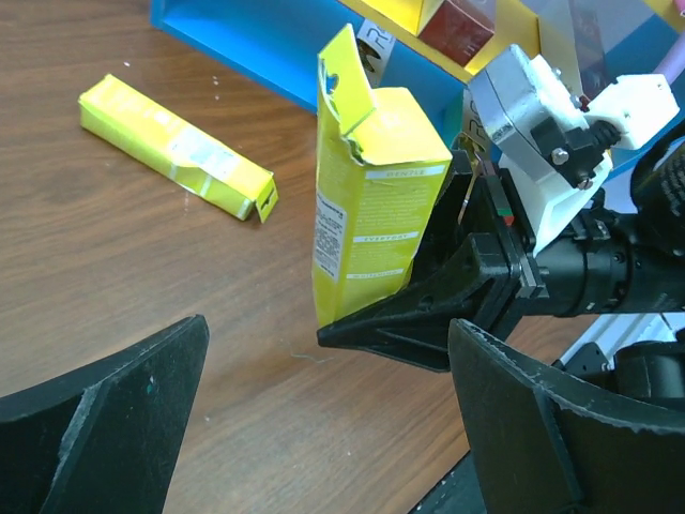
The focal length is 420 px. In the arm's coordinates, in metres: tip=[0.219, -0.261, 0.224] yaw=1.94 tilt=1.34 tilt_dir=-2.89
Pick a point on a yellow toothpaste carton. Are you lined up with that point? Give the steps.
Yellow toothpaste carton: pixel (118, 112)
Spot straight below the gripper: (215, 405)
Error right in the image: about -0.115 m
Error up in the image: about 0.215 m
Image right, in the arm's axes = (cos(yaw), sin(yaw)) = (cos(1.94), sin(1.94)) = (-0.361, 0.933)
Image up, in the arm's axes = (-sin(yaw), cos(yaw)) = (-0.933, -0.361)
Move = error right * image right + error up * image up = -0.115 * (-0.361, 0.933) + 0.215 * (-0.933, -0.361) = (-0.159, -0.185) m
Goal = tip + move = (0.219, -0.261) + (-0.159, -0.185) = (0.060, -0.446) m
Distance to move = sqrt((-0.159)^2 + (-0.185)^2) = 0.244 m
Lined up (within 0.02 m)? 0.244 >= 0.02, so no
